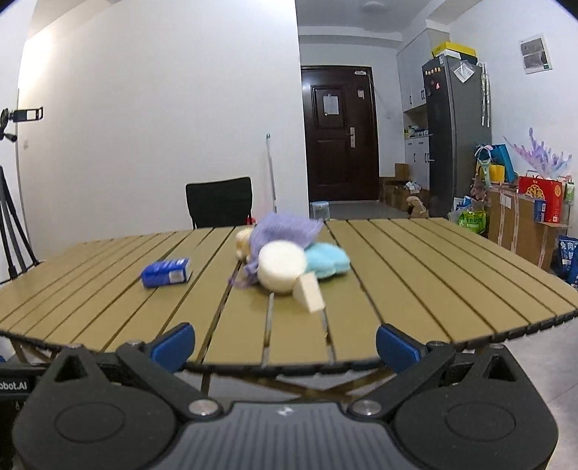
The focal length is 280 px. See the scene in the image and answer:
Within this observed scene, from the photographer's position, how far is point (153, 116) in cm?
174.7

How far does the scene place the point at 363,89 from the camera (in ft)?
12.31

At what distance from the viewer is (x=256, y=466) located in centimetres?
3.5

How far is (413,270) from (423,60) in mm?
3704

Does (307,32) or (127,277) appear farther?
(307,32)

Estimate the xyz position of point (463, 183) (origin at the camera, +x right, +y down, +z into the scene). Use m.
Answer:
(1.692, -0.536, 2.308)

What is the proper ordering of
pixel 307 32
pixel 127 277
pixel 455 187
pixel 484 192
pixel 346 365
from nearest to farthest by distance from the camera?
1. pixel 346 365
2. pixel 127 277
3. pixel 484 192
4. pixel 455 187
5. pixel 307 32

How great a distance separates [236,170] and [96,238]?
135.2 centimetres

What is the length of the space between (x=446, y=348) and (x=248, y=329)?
0.22m

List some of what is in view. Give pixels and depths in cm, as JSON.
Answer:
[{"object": "slatted table", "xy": [417, 289], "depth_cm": 32.8}, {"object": "dark door", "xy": [340, 134], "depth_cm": 394.3}, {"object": "grey fridge", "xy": [458, 136], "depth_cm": 220.8}]

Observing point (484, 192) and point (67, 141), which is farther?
point (484, 192)

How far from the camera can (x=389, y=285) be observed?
0.35 metres

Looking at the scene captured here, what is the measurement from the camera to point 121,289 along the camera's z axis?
38.5cm

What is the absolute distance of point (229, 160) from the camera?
1.84 metres

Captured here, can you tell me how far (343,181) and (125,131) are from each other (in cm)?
311.7

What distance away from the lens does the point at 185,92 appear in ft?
5.62

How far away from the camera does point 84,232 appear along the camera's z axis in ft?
6.38

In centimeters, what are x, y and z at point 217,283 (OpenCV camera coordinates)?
(-10.3, 7.0, 39.0)
